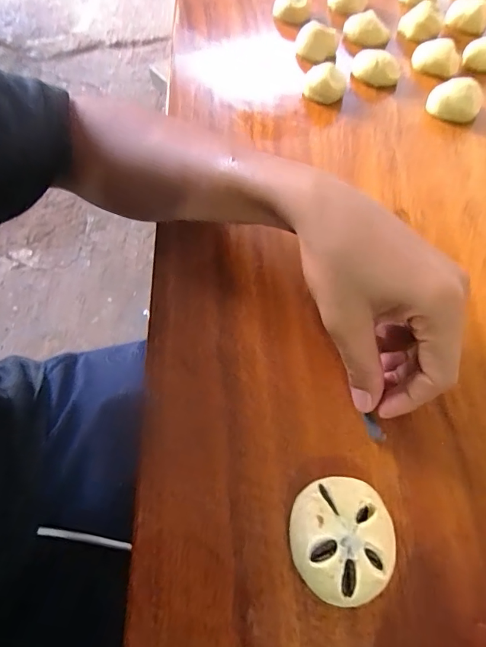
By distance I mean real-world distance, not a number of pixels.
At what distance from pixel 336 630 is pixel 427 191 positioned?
1.001ft

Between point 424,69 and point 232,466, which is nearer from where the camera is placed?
point 232,466

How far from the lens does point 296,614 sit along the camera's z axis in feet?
0.71

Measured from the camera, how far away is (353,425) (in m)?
0.26

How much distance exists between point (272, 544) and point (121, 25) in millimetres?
2518

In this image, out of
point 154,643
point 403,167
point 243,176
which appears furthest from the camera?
point 403,167

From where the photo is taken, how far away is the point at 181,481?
0.25 meters

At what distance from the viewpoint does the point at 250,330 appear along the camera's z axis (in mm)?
291

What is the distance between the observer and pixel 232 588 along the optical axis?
0.23 meters

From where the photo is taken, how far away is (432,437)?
0.26m

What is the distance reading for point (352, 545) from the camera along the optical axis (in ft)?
0.70

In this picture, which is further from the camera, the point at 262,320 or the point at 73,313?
the point at 73,313

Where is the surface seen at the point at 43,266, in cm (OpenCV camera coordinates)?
(-60.9, -18.5, 131.2)

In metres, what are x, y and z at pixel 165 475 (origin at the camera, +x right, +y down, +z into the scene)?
(-0.044, 0.083, 0.249)

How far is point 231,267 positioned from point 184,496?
159 mm

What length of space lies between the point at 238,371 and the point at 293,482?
7.3cm

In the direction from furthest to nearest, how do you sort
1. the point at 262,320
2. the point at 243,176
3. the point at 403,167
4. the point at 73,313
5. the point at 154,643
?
the point at 73,313
the point at 403,167
the point at 262,320
the point at 243,176
the point at 154,643

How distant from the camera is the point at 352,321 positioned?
9.15 inches

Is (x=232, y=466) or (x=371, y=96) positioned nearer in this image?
(x=232, y=466)

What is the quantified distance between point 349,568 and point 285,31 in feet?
1.77

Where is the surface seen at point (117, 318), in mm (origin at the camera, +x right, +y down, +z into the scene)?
(-346, -24, 1193)

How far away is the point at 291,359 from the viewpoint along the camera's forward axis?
0.928 ft

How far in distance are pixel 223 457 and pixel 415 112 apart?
1.183 feet
